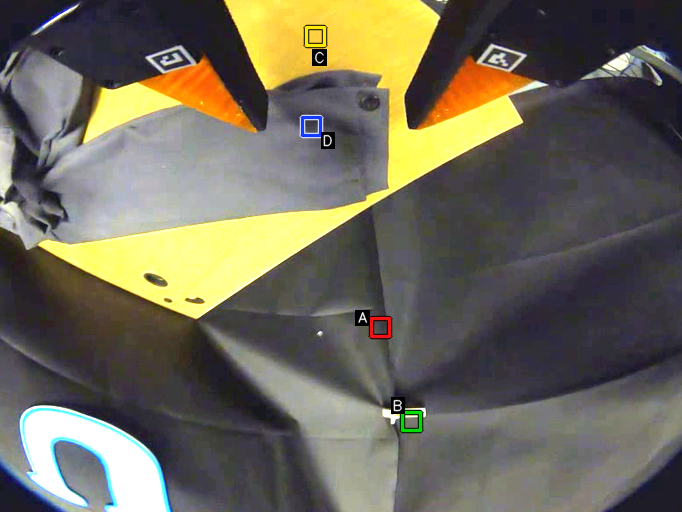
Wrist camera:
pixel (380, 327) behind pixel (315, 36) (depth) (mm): 461
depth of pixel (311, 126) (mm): 218
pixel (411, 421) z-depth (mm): 487
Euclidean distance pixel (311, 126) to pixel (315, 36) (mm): 90
